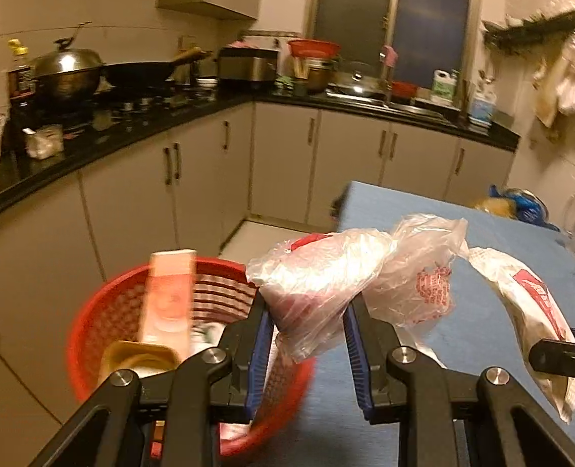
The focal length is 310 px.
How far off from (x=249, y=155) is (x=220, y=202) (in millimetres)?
359

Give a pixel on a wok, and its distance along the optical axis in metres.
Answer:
[134, 72], 0.905 metres

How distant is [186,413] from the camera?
58 mm

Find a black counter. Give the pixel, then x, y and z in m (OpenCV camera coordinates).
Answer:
[109,142], at (-0.452, -0.220, 0.663)

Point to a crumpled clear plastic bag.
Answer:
(336, 278)

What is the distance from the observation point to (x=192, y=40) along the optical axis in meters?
1.61

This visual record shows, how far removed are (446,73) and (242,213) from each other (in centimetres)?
160.5

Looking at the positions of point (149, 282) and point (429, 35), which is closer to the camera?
point (149, 282)

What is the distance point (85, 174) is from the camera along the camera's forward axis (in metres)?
0.61

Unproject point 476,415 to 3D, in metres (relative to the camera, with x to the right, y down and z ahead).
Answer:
(0.047, 0.048, 0.058)

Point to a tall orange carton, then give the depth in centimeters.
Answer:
(166, 294), 27.2 centimeters

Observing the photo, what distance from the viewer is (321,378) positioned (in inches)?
10.42

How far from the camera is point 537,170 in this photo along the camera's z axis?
1.05 meters

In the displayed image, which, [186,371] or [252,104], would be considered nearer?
[186,371]

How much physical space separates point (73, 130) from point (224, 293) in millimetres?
742

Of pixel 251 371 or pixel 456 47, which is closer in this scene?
pixel 251 371

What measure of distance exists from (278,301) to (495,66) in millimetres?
2189

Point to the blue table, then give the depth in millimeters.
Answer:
[538,263], 461 millimeters

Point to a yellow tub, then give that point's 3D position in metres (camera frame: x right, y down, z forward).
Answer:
(134, 359), at (-0.123, 0.101, 0.212)

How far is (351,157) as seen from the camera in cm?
156.0

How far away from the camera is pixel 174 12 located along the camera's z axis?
1.34 meters

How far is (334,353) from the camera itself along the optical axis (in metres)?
0.29

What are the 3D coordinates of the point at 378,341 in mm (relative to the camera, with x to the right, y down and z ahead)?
(27, 33, 86)
